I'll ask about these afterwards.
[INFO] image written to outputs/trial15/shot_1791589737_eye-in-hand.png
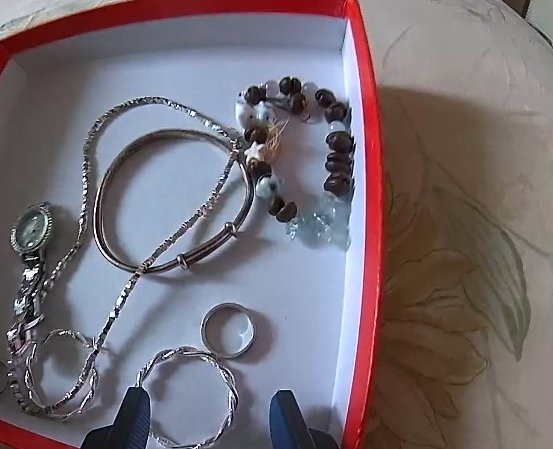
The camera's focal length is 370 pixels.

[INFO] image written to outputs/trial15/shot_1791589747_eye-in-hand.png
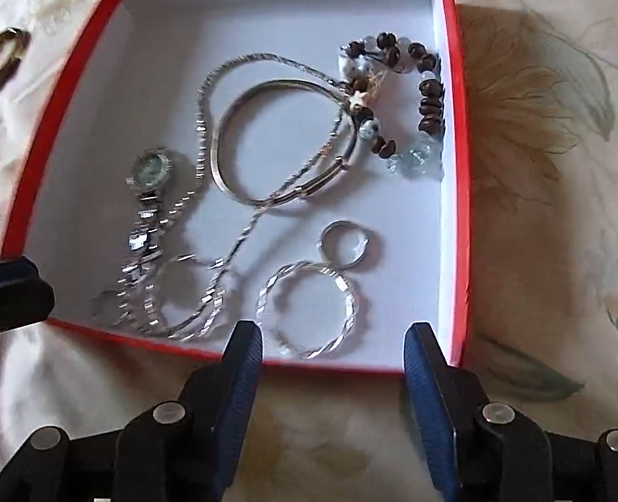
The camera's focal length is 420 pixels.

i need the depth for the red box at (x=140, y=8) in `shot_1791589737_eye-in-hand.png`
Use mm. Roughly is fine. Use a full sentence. The picture puts the red box at (x=140, y=8) in `shot_1791589737_eye-in-hand.png` at a depth of 166 mm.
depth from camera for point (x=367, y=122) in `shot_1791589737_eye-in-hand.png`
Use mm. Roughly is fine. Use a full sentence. The camera sees point (x=367, y=122) in `shot_1791589737_eye-in-hand.png` at a depth of 129 mm.
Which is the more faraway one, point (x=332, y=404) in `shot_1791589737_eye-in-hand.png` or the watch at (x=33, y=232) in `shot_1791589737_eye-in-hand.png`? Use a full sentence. Comparing point (x=332, y=404) in `shot_1791589737_eye-in-hand.png` with the watch at (x=33, y=232) in `shot_1791589737_eye-in-hand.png`, the object at greater depth is the watch at (x=33, y=232) in `shot_1791589737_eye-in-hand.png`.
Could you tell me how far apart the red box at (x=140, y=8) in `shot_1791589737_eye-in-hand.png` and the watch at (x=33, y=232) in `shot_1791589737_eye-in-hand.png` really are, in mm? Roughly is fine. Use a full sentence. The straight-line distance between the red box at (x=140, y=8) in `shot_1791589737_eye-in-hand.png` and the watch at (x=33, y=232) in `shot_1791589737_eye-in-hand.png` is 129 mm.
